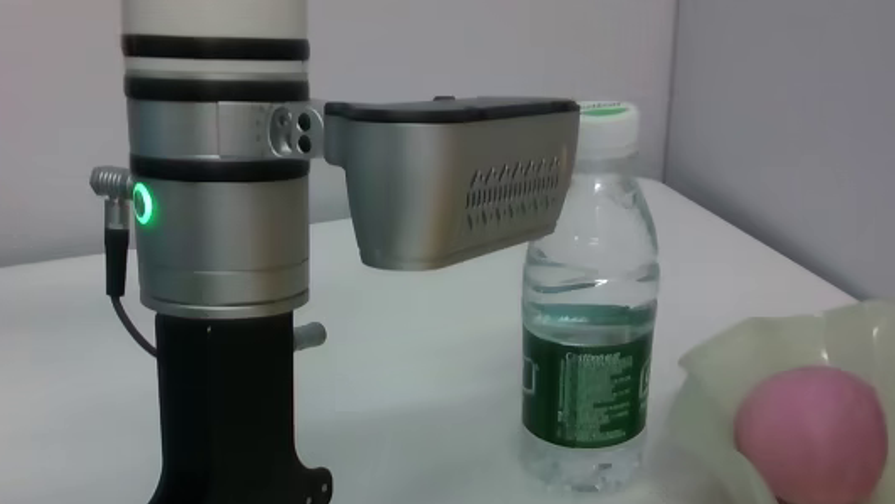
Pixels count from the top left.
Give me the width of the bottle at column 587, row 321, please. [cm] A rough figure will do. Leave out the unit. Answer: 6
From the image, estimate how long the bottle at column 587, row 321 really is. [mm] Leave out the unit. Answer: 180
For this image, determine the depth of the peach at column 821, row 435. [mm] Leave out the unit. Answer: 447
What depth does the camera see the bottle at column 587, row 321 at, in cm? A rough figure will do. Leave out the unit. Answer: 45
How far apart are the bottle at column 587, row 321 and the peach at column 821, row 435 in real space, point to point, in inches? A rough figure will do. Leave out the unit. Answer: 4
